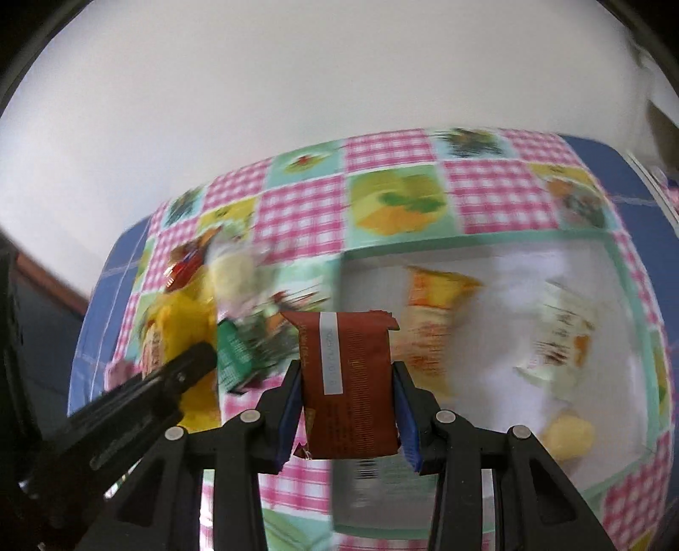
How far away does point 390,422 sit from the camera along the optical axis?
98 millimetres

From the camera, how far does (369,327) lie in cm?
11.3

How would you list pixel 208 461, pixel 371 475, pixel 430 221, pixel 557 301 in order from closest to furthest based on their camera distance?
1. pixel 208 461
2. pixel 371 475
3. pixel 557 301
4. pixel 430 221

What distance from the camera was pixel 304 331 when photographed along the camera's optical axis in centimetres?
11.2

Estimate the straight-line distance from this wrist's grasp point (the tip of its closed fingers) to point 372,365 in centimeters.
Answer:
2.7

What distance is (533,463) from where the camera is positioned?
48mm

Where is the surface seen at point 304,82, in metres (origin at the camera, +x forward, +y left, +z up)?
(0.269, 0.055, 0.302)

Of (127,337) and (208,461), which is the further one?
(127,337)

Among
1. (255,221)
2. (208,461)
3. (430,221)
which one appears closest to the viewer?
(208,461)

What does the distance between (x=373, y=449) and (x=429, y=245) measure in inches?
6.87

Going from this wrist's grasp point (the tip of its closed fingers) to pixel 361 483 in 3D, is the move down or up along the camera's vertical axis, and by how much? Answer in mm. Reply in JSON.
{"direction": "down", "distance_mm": 87}

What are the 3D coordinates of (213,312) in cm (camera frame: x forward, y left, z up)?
(15.4, 8.5, -0.9)

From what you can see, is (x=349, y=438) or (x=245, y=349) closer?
(x=349, y=438)

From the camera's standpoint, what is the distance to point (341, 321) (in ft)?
0.378

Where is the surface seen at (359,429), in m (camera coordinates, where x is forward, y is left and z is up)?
(0.096, -0.006, -0.053)

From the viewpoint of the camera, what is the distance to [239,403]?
225mm

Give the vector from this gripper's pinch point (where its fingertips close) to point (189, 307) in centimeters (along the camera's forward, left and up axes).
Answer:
(1.2, 9.7, 3.1)

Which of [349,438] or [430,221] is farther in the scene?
[430,221]

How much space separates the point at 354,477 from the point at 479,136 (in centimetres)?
43.4

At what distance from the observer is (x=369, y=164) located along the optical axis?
0.308 m

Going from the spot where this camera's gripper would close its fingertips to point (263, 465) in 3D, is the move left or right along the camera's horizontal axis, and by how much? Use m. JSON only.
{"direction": "left", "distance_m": 0.024}

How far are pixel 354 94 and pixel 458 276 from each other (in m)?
0.297

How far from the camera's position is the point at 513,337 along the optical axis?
0.182m

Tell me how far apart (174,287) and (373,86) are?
14.94 inches

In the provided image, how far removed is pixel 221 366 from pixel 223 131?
1.192 ft

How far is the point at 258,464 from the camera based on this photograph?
0.201 ft

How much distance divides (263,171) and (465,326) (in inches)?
13.99
